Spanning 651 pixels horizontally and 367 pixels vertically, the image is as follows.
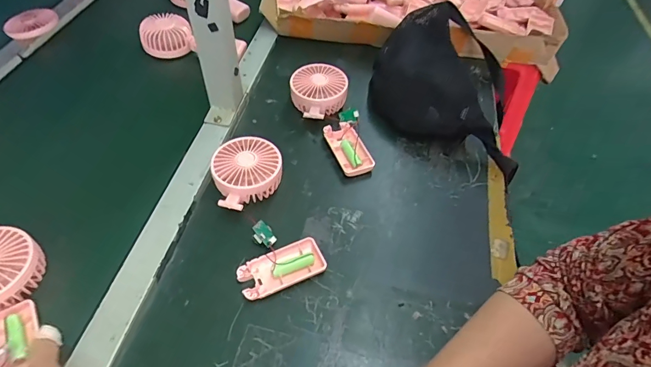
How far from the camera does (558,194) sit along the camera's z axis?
181.6 centimetres

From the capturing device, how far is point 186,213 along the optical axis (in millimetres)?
482

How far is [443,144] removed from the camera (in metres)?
0.566

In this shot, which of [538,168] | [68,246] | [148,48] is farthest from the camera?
[538,168]

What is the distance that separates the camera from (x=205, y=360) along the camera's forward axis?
38.1 cm

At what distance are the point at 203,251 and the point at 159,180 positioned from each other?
141 millimetres

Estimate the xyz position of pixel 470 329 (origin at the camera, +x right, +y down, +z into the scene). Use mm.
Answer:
(135, 137, 360)

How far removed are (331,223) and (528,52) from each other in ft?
1.726

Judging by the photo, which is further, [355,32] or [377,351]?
[355,32]

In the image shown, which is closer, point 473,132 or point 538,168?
point 473,132

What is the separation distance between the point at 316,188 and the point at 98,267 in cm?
31.3

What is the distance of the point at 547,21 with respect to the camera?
77.1 cm

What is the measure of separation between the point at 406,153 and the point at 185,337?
0.373 meters

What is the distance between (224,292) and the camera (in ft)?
1.406

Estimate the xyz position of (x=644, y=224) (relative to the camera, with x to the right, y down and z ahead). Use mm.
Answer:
(242, 31, 293)

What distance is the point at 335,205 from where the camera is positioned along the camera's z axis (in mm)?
504

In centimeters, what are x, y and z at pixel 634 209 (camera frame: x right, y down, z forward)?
(143.1, 12.1, 178.6)

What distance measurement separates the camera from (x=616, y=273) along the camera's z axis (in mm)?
311

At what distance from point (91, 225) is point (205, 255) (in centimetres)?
19.2

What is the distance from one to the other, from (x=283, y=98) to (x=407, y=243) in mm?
325

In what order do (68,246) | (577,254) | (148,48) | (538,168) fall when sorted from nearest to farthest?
1. (577,254)
2. (68,246)
3. (148,48)
4. (538,168)

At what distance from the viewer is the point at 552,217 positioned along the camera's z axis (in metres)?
1.500

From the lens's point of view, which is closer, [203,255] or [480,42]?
[203,255]
